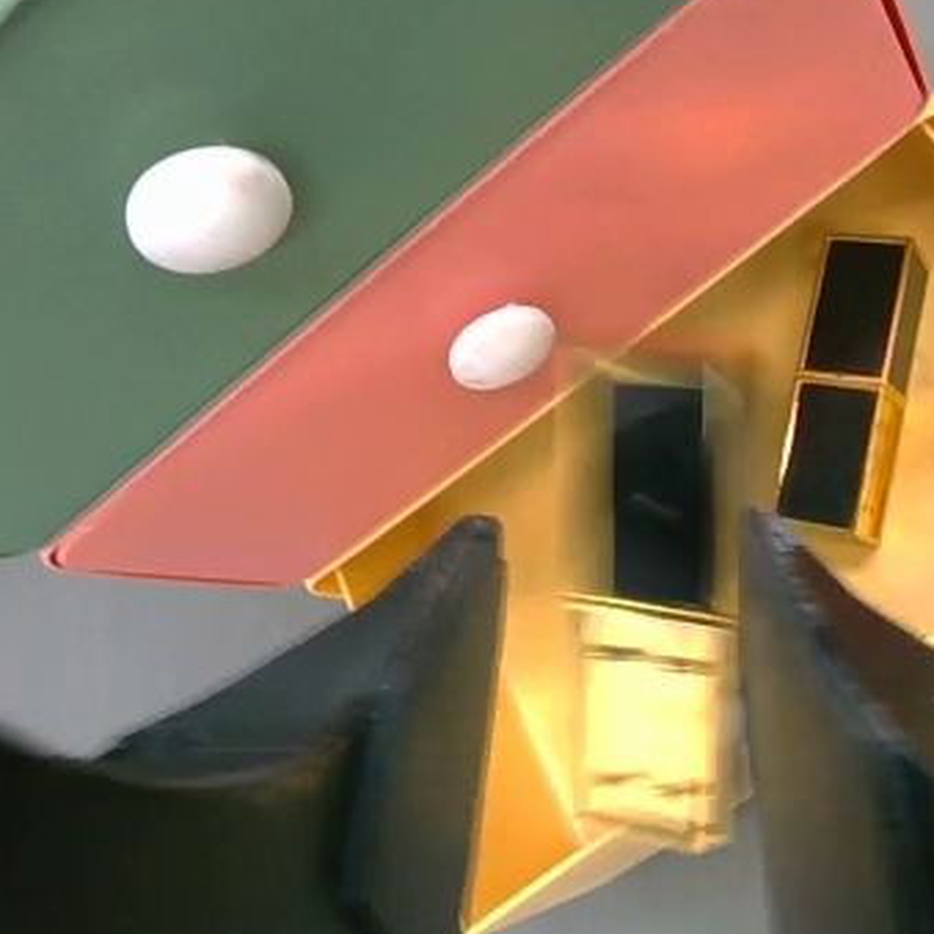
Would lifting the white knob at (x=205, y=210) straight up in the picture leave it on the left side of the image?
yes
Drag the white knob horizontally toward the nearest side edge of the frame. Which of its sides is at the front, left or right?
left
